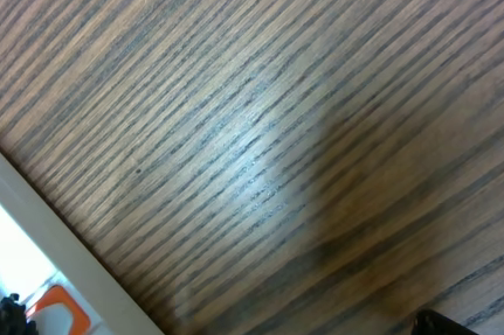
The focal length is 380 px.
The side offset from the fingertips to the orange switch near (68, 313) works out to 4.5 cm to the left.
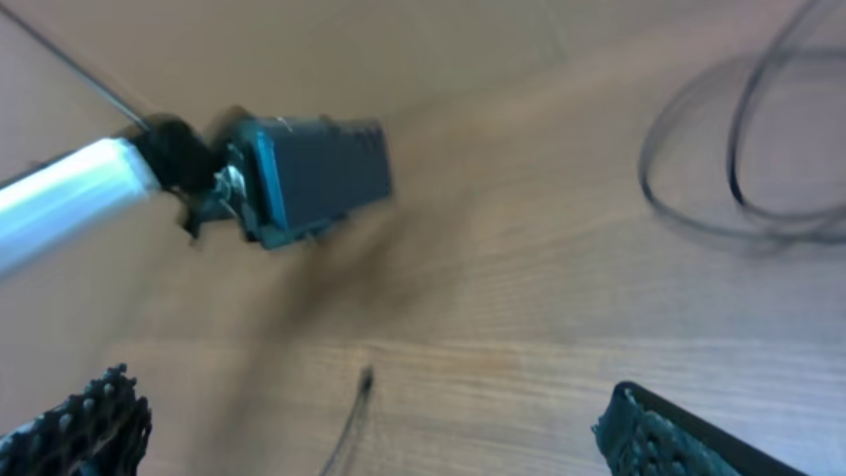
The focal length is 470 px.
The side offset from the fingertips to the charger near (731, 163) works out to 27.8 cm to the right.
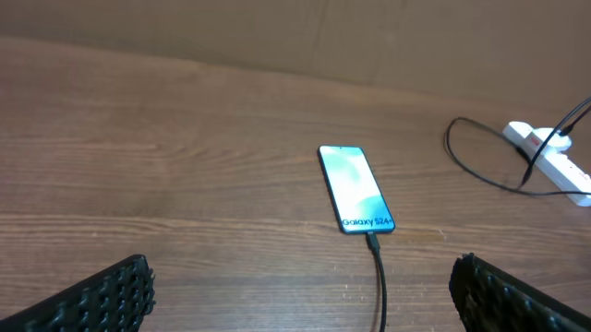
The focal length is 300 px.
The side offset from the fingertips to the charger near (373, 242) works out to 9.5 cm to the right.
